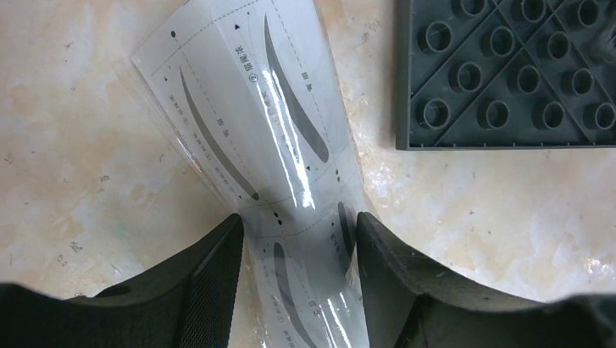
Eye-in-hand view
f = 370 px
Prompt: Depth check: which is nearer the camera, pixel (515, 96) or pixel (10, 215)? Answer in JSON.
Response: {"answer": "pixel (10, 215)"}

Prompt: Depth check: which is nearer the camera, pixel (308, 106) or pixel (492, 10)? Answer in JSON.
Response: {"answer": "pixel (308, 106)"}

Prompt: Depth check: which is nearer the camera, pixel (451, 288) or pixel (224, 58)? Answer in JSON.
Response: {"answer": "pixel (451, 288)"}

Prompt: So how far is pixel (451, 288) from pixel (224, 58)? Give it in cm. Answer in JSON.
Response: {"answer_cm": 9}

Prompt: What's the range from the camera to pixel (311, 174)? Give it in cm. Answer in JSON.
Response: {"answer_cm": 13}

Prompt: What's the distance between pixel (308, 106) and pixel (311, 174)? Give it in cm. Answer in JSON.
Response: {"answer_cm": 2}

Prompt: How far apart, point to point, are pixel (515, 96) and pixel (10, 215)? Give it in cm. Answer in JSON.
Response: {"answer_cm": 22}

